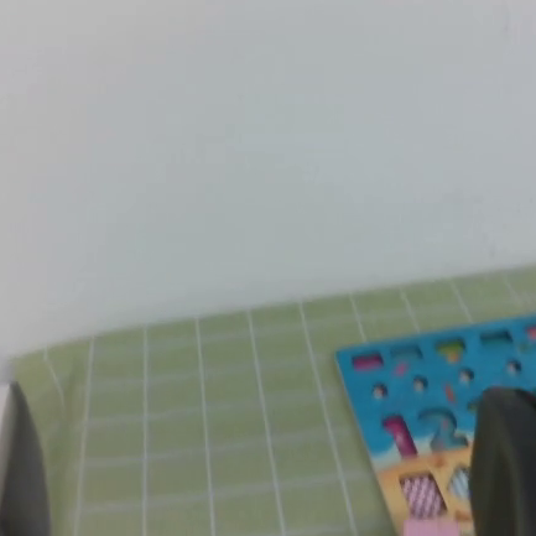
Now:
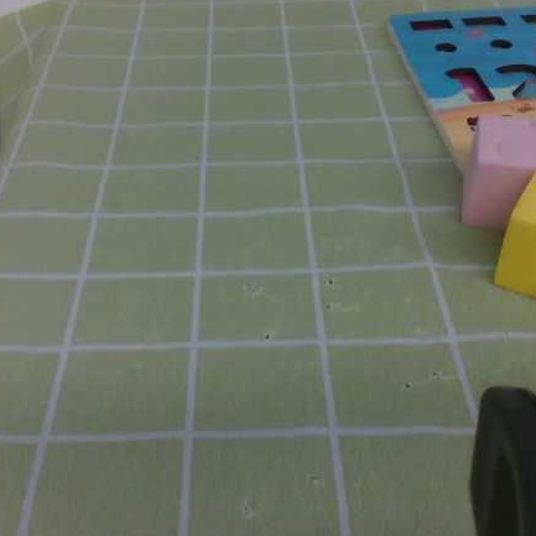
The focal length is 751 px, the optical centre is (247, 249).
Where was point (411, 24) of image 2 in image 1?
[353, 360]
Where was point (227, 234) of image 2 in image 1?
out of view
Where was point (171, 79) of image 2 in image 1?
[178, 442]
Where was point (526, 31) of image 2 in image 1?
[438, 364]
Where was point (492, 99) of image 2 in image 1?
[415, 452]
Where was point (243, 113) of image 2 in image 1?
[236, 479]
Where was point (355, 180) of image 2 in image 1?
out of view
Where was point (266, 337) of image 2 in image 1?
out of view
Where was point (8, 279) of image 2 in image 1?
out of view
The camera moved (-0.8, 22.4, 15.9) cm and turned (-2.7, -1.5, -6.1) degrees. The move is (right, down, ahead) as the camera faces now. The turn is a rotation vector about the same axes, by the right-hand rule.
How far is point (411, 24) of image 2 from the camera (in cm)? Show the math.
In image 1: (353, 360)
Lens distortion: small
Without the rotation = (353, 360) rotated by (2.7, 1.5, 6.1) degrees = (362, 336)
Disparity in y = 336 - 24 = 312 px
Pixels from centre = 336 - 249 = 87 px
Depth = (focal length * move down - pixels from centre * move ahead) / disparity = (751 * 22.4 - 87 * 15.9) / 312 = (16822.4 - 1383.3) / 312 = 15439.1 / 312 = 49.5 cm
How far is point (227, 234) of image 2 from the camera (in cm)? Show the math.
In image 1: out of view, so can't triangulate
Depth by eye: about 33.9 cm
